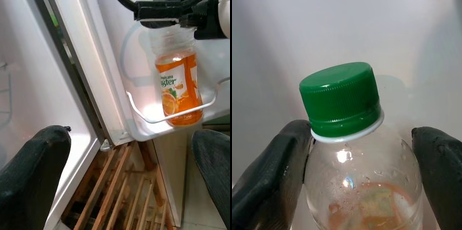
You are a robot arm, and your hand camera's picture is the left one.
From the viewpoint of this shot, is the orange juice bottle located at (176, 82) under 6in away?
No
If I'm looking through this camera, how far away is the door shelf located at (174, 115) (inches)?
The door shelf located at (174, 115) sits about 11.0in away.
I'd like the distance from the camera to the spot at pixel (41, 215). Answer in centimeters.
Approximately 6.8cm.
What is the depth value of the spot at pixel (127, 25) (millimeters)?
Maybe 281mm.
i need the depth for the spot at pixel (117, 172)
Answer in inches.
The camera is 13.6in from the spot at pixel (117, 172).
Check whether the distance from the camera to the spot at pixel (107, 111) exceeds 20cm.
Yes
